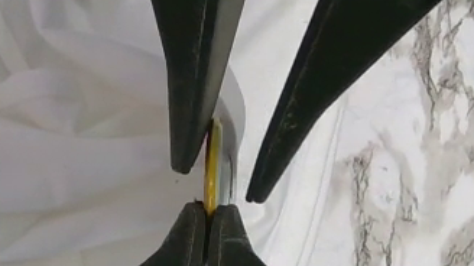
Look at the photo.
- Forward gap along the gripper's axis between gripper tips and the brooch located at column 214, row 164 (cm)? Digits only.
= 0.9
